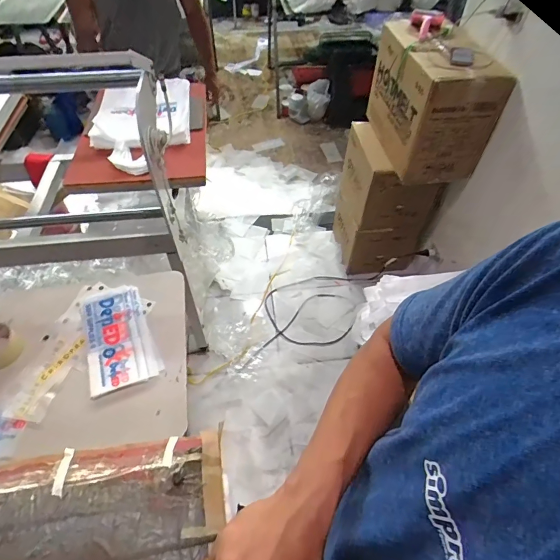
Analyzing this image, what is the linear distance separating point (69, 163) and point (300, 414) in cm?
118.0

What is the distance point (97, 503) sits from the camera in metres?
0.47

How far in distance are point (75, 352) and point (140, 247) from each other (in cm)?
39.0

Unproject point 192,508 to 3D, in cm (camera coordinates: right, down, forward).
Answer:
(-11.0, 28.6, 46.9)

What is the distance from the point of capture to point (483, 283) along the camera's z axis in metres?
0.32

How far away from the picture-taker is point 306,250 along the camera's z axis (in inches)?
76.71

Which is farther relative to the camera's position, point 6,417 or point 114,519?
point 6,417

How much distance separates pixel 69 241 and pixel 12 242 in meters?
0.14

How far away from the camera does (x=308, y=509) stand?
0.34 m

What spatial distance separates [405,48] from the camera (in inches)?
50.54

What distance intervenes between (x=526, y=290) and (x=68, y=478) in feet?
1.84

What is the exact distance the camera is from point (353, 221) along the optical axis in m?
1.79

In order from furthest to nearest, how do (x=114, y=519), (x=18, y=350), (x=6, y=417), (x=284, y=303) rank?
1. (x=284, y=303)
2. (x=18, y=350)
3. (x=6, y=417)
4. (x=114, y=519)

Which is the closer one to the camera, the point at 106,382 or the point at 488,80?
the point at 106,382

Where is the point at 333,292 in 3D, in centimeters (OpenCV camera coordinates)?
(25.4, 6.0, 177.4)

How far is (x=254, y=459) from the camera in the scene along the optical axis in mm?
1307

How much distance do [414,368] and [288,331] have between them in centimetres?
122.7

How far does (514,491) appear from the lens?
0.703ft

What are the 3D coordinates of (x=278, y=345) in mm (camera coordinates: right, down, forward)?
(-7, 278, 1600)

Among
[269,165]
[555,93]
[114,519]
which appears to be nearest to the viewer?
[114,519]

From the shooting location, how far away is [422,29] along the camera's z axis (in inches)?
49.82

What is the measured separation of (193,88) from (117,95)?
290mm

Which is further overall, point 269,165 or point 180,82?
point 269,165
